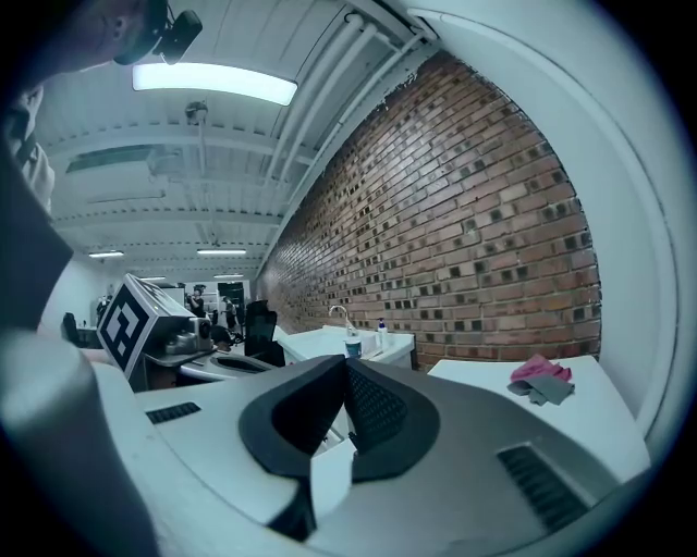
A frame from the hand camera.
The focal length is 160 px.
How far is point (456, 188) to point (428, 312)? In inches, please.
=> about 23.9 in
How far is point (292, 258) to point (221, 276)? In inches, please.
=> about 130.4 in
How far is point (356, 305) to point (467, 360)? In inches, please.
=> about 31.3 in
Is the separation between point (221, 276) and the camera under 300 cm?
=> nope
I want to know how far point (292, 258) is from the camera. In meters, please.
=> about 2.402 m
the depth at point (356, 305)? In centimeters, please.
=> about 121.6 cm
